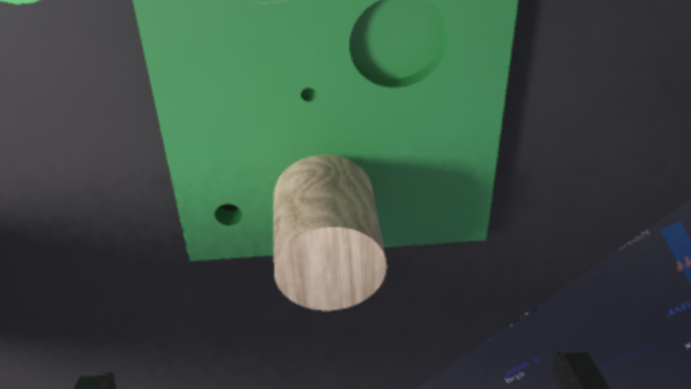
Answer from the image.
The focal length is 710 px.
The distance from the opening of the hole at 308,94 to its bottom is 0.2 inches.
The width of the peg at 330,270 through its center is 1.6 inches.
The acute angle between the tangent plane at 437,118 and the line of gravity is 90°.
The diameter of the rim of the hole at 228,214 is 0.5 inches.
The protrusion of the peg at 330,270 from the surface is 1.8 inches.
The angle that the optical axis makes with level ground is 53°.
